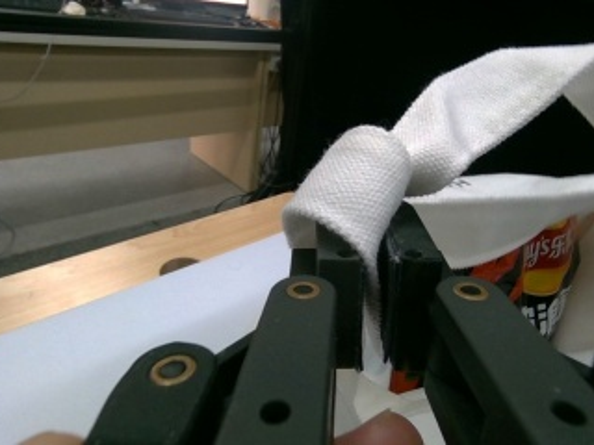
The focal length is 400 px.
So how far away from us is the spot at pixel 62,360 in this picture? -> The camera is 315 millimeters from the spot at pixel 62,360.
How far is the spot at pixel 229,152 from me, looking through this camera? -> About 2098 millimeters from the camera.
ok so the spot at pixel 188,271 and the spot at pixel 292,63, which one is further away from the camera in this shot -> That would be the spot at pixel 292,63.
